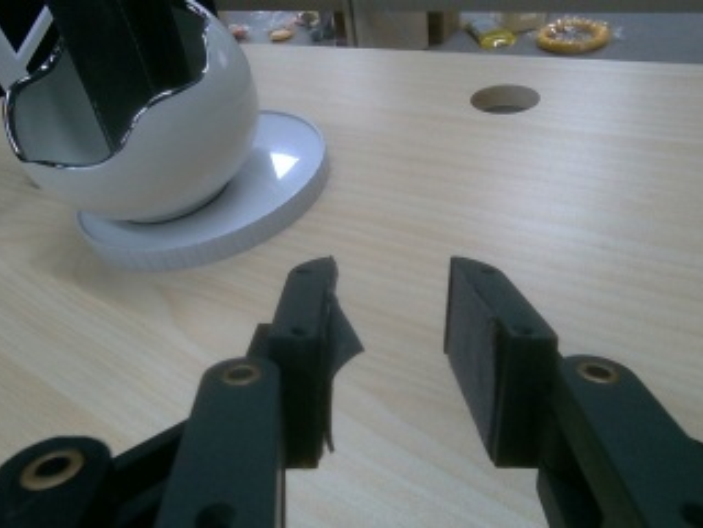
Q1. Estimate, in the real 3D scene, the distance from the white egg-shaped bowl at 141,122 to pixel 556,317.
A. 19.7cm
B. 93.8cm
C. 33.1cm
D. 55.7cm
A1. A.

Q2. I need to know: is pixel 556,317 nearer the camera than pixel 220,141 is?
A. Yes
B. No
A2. A.

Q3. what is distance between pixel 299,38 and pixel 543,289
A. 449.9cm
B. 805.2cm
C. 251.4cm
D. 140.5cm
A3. C.

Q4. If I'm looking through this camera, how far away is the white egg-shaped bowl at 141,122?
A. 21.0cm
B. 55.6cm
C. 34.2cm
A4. A.

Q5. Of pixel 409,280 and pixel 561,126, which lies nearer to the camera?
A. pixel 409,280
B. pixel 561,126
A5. A.

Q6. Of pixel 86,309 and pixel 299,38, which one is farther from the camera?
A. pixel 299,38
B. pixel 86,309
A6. A.

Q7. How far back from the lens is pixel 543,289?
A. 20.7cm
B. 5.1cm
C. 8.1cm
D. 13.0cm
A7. A.

